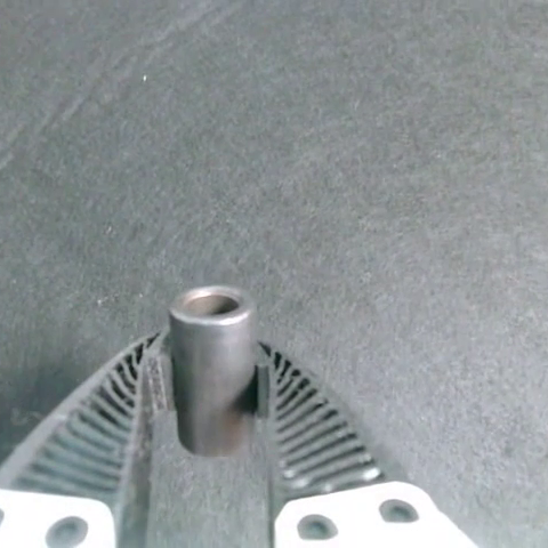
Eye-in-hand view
Prompt: how big is the upright sleeve lengthwise
Response: Roughly 41 mm.

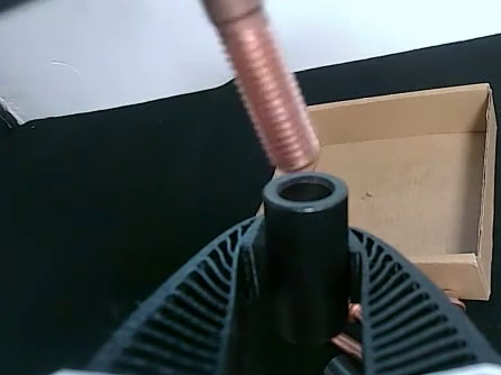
Prompt: how big is the black sleeve lengthwise
Response: Roughly 42 mm.

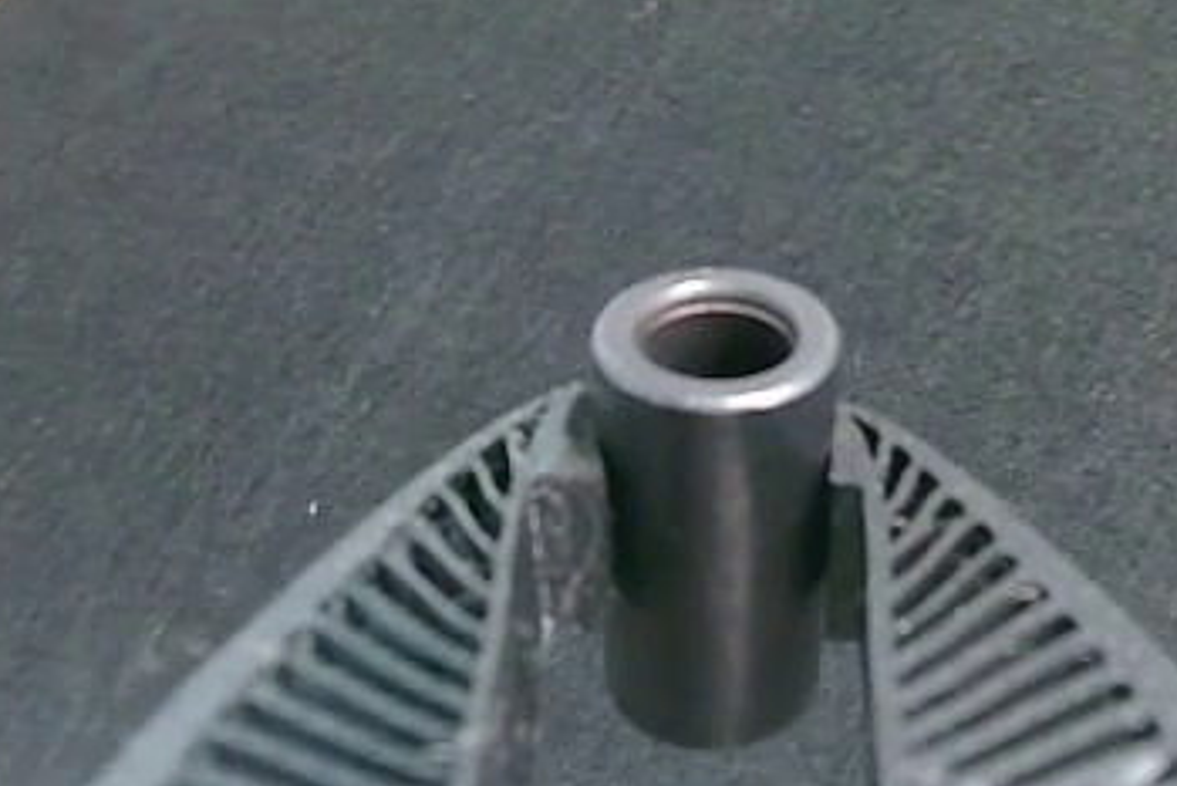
Prompt: how big is the sleeve lengthwise
Response: Roughly 41 mm.

